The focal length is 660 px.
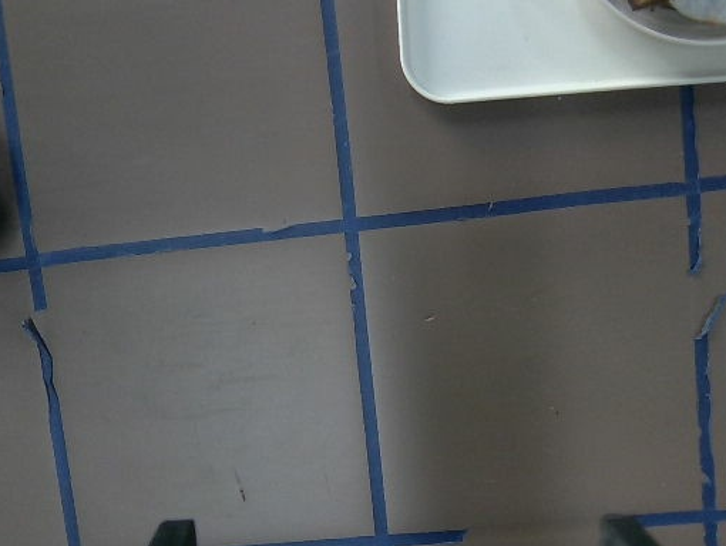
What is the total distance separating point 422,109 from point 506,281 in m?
0.136

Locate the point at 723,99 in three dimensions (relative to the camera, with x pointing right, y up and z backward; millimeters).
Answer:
(248, 119, -467)

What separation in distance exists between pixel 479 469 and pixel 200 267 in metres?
0.255

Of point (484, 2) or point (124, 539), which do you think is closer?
point (484, 2)

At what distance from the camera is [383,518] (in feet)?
1.612

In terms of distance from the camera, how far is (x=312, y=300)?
0.483 metres

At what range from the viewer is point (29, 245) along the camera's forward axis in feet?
1.601

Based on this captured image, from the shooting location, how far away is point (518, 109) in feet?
1.545

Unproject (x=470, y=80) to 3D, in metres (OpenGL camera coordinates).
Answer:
(0.075, 0.134, -0.469)

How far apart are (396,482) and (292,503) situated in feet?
0.264

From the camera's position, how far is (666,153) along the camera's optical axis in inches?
18.42

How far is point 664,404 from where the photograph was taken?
18.65 inches

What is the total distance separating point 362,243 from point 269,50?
151 millimetres

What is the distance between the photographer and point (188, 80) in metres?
0.477

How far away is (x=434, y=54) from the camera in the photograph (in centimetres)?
46.9

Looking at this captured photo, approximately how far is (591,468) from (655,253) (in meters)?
0.161

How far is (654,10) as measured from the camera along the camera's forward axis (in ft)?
1.475

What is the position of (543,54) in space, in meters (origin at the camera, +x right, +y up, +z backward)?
(0.124, 0.150, -0.467)

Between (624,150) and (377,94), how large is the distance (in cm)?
17.6
